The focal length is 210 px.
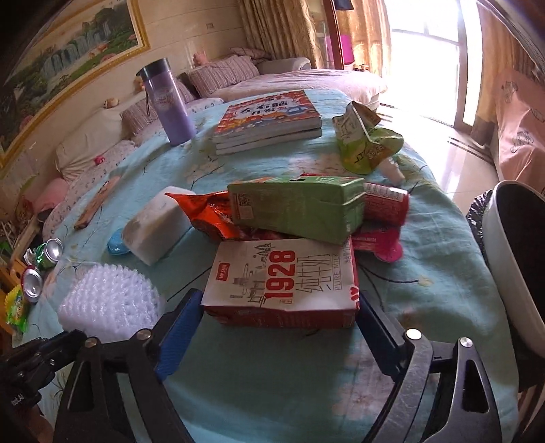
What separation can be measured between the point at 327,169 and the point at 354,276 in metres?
0.146

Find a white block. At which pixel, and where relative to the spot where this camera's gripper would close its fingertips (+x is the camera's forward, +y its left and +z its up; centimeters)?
(157,228), offset (3.3, 10.6, 4.1)

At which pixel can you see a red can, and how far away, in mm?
(388,204), 133 mm

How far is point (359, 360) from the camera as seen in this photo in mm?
96

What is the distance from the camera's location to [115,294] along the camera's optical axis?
0.315 ft

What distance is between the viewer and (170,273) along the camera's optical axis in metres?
0.165

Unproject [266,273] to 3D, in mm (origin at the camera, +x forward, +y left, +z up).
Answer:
(114, 6, -22)

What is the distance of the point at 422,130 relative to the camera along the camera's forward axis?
4.156 feet

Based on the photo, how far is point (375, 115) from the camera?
221 millimetres

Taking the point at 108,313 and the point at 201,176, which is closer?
the point at 108,313

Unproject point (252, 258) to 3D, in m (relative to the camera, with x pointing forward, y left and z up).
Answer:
(0.124, 0.015, -0.015)

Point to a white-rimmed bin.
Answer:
(504, 273)

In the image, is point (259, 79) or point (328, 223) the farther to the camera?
point (259, 79)

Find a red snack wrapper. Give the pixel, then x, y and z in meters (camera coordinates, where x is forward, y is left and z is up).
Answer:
(204, 215), at (0.140, 0.050, 0.013)

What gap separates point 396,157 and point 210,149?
10.58 inches

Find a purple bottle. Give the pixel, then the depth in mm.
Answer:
(170, 106), 319 mm

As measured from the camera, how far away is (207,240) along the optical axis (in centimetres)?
18.2

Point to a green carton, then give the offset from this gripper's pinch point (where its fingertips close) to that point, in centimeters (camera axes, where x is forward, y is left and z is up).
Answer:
(296,208), offset (-0.8, -1.0, 5.1)

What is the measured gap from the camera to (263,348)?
113mm

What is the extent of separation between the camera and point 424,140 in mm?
1157

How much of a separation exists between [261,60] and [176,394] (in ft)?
9.219

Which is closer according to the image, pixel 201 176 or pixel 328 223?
pixel 328 223

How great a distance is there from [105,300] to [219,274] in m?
0.077
